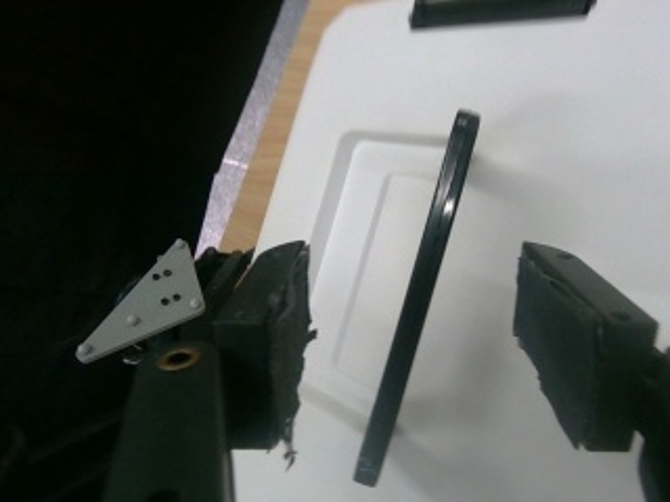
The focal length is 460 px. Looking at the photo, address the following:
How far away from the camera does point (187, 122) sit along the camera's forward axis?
107.1 cm

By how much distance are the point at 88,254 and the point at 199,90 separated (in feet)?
1.428

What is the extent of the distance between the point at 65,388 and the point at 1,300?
0.255 m

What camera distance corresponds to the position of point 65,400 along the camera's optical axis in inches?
42.47

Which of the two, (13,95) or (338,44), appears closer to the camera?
(338,44)

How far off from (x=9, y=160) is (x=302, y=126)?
33.50 inches

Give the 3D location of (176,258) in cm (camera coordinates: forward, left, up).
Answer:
(31.3, 10.4, -0.5)

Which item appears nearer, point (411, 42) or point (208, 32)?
point (411, 42)

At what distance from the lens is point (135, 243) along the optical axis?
1.085 meters

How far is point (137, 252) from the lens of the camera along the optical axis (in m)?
1.094

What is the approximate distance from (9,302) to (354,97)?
3.212 ft

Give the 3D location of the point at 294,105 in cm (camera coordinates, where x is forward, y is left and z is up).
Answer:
(42.5, 3.7, 13.5)

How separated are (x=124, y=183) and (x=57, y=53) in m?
0.267

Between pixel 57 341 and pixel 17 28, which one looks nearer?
pixel 17 28

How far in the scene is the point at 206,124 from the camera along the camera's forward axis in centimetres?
110.4

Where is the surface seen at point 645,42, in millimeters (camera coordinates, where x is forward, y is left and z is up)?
(153, -112, 75)

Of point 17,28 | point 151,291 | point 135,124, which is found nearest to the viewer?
point 151,291

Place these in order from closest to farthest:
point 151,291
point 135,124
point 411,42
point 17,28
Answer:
point 411,42 < point 151,291 < point 17,28 < point 135,124

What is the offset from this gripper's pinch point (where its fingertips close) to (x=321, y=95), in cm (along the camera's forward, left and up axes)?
(14.5, 2.6, 9.4)

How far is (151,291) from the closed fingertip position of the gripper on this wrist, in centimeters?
22.9

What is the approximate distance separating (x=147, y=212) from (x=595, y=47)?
1054mm

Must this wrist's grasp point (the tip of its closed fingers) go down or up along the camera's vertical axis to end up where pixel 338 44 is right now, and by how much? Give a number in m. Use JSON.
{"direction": "up", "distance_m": 0.121}

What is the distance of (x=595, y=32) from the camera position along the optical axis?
16.6cm

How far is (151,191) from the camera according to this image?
3.509ft

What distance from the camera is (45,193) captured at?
0.932 m

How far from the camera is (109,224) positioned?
1.032 meters
